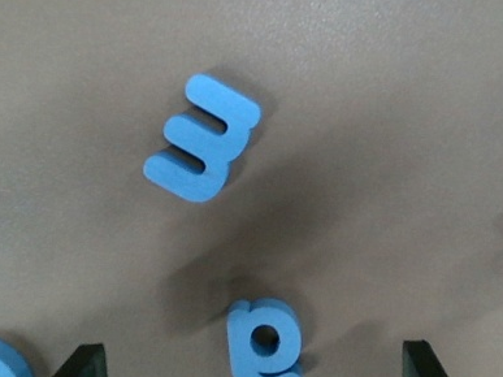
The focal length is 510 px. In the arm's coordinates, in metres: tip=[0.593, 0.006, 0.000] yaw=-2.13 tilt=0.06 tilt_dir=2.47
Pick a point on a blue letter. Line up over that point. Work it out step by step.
Blue letter: pixel (264, 346)
Where the gripper would land: (255, 348)
Offset right in the picture ≈ 0.003 m
Offset up in the picture ≈ -0.003 m
Picture right, in the arm's axes = (cos(yaw), sin(yaw)) = (cos(-2.13), sin(-2.13)) = (-0.531, -0.848)
Picture up, in the arm's axes = (-sin(yaw), cos(yaw)) = (0.848, -0.531)
Move = offset right × picture right + offset up × picture up = 0.003 × (-0.531, -0.848) + (-0.003) × (0.848, -0.531) = (-0.004, -0.001) m
Target = tip + move = (0.593, 0.006) + (-0.004, -0.001) = (0.589, 0.005) m
Distance to move = √((-0.004)² + (-0.001)²) = 0.004 m
Lined up before the move (within 0.02 m)? 0.004 < 0.02, so yes
